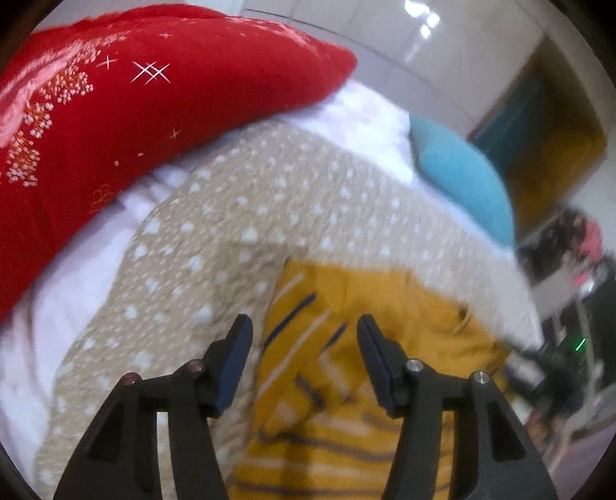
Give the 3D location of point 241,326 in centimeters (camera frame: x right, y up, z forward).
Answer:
(-2.9, -3.1, 10.4)

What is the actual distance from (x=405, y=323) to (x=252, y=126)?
0.35 metres

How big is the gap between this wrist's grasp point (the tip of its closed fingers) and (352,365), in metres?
0.09

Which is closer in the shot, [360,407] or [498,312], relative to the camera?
[360,407]

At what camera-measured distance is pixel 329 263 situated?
0.25m

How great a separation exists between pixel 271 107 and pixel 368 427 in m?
0.44

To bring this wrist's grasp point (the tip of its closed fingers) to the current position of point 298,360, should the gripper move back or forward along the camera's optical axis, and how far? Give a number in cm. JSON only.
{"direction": "forward", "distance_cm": 4.5}

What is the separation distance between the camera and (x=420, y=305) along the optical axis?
274 millimetres

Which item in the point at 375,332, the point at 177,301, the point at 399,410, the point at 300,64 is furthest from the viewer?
the point at 300,64

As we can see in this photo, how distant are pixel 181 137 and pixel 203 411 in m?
0.26

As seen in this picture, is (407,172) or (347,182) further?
(407,172)

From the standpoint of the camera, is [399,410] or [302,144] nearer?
[399,410]

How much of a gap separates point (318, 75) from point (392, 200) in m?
0.31

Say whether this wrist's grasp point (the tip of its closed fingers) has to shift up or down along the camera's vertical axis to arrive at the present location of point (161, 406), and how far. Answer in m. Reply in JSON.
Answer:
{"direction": "down", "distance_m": 0.018}

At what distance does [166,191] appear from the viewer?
0.718 feet

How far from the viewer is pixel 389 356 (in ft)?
0.27

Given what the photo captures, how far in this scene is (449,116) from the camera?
1365 millimetres

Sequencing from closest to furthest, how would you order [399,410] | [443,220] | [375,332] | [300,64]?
[399,410], [375,332], [300,64], [443,220]

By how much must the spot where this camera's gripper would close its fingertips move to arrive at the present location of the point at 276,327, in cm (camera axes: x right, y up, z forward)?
(-2.2, -2.1, 5.4)

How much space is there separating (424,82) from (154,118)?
1.88m

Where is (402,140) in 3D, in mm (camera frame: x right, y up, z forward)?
(312, 378, 648)

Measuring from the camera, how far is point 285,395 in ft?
0.52

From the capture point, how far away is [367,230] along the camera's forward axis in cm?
31.5

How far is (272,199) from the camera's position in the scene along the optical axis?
10.76 inches

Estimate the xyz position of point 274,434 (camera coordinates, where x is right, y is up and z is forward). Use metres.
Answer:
(-0.023, -0.135, 0.144)

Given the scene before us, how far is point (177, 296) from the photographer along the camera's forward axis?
0.18 m

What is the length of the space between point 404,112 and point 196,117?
3.318 feet
